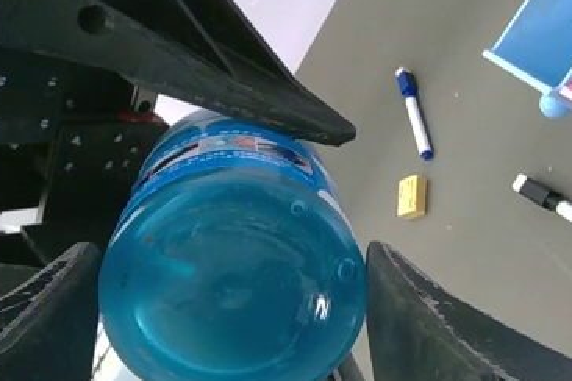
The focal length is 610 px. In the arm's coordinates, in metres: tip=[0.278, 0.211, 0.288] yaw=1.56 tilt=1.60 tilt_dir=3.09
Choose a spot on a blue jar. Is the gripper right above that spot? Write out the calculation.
Blue jar: pixel (232, 277)
Going straight down, the gripper lands at: (236, 255)
Error right in the image ≈ 0.001 m
Error up in the image ≈ -0.007 m
Image right, in the arm's axes = (cos(yaw), sin(yaw)) = (cos(1.56), sin(1.56)) = (0.011, 1.000)
Image up, in the arm's axes = (-sin(yaw), cos(yaw)) = (-1.000, 0.011)
Move = error right * image right + error up * image up = 0.001 * (0.011, 1.000) + (-0.007) * (-1.000, 0.011) = (0.007, 0.001) m
Target = tip + move = (0.278, 0.211) + (0.007, 0.001) = (0.285, 0.212) m
Distance to move = sqrt(0.007^2 + 0.001^2) = 0.007 m
Lined up (within 0.02 m)? 0.007 < 0.02, so yes
